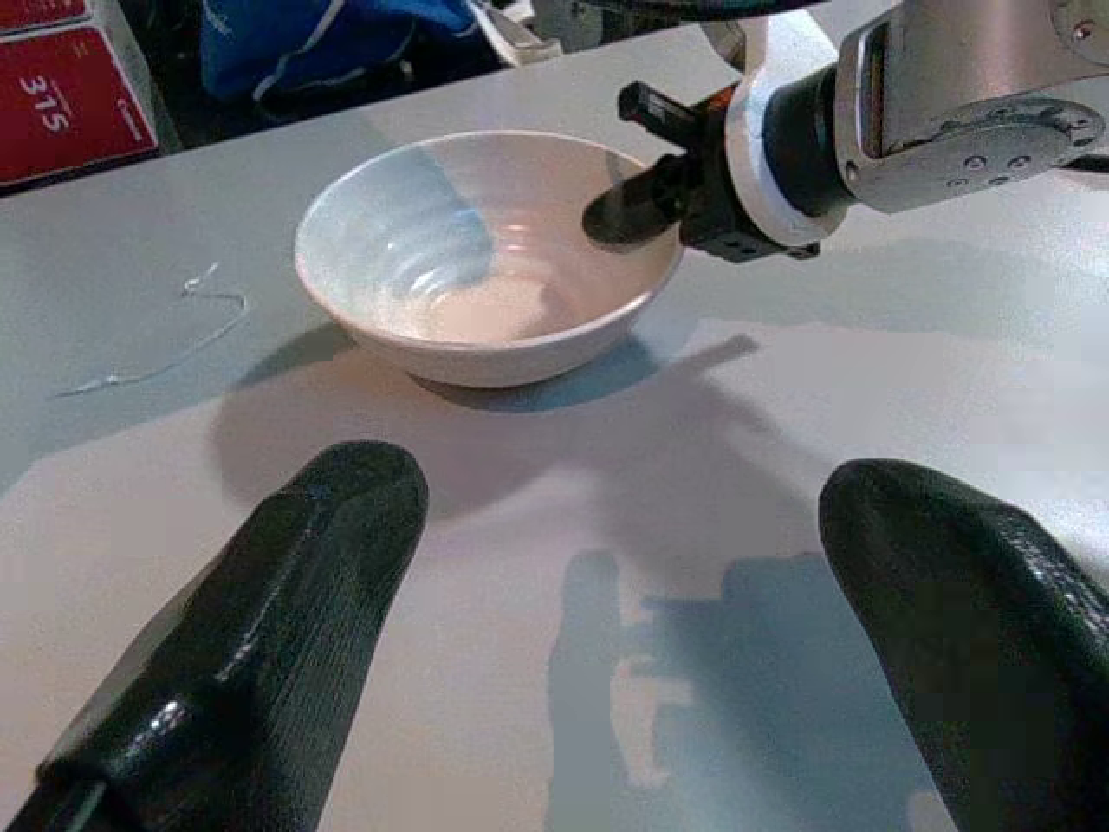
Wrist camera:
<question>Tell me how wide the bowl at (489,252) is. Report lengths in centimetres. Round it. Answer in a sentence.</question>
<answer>The bowl at (489,252) measures 15 cm across.</answer>
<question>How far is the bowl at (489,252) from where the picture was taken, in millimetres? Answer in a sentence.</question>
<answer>The bowl at (489,252) lies at roughly 359 mm from the camera.</answer>
